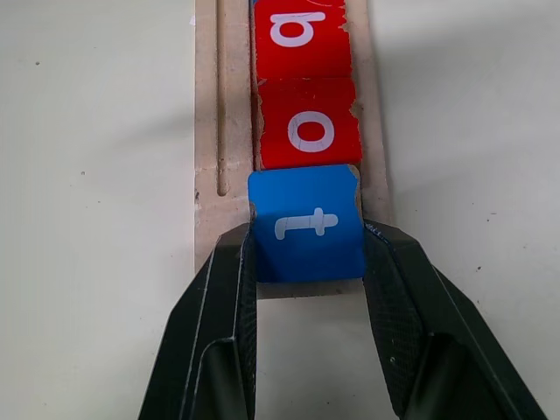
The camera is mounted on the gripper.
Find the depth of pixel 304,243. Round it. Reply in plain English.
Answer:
Roughly 9 cm.
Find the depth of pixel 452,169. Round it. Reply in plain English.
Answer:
Roughly 12 cm.
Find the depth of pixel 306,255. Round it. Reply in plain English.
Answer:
Roughly 9 cm.
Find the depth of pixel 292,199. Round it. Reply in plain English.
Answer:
Roughly 10 cm.
